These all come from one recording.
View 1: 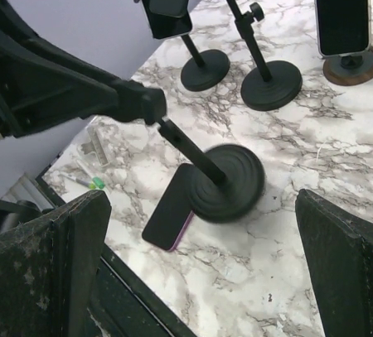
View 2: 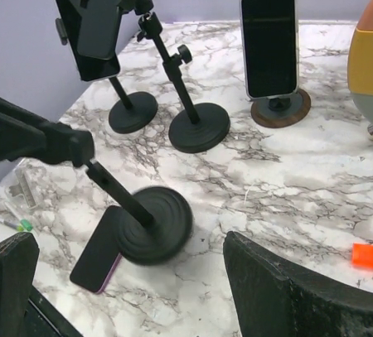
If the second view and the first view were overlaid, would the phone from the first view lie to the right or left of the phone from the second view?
right
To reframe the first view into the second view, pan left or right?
right
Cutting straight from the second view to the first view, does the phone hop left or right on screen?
right
